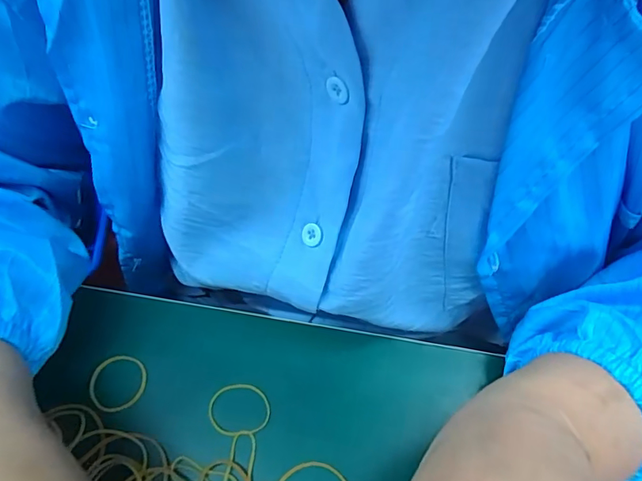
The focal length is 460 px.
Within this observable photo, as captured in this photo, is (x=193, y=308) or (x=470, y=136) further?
(x=193, y=308)

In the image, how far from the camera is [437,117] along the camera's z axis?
16.6cm

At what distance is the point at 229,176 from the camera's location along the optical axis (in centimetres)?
23.7

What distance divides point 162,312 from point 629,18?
0.27 meters

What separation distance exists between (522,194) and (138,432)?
23.4 cm

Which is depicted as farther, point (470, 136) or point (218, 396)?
point (218, 396)

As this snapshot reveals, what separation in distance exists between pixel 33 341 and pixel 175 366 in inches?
2.97

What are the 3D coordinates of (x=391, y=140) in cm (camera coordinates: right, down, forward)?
(3.0, -4.2, 19.2)

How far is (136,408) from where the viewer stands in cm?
26.7

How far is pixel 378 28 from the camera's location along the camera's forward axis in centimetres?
17.9

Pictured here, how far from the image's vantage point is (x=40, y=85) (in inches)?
9.97

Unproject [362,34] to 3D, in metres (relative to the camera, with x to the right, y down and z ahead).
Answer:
(0.017, -0.084, 0.186)

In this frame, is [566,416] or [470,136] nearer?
[566,416]

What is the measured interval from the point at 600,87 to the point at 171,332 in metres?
0.25

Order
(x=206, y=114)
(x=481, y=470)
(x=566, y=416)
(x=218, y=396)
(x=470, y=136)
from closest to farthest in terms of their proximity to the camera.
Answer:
(x=481, y=470)
(x=566, y=416)
(x=470, y=136)
(x=206, y=114)
(x=218, y=396)

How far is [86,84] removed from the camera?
0.721ft

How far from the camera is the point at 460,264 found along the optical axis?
0.24 metres

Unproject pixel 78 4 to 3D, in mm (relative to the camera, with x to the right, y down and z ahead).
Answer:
(-98, -96, 189)

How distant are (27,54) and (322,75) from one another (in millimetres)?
154

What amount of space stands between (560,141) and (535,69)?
3.2 centimetres

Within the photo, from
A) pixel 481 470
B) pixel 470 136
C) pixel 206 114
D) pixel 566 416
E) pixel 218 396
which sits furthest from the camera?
pixel 218 396

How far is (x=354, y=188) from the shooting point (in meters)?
0.22

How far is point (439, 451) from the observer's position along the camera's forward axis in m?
0.15
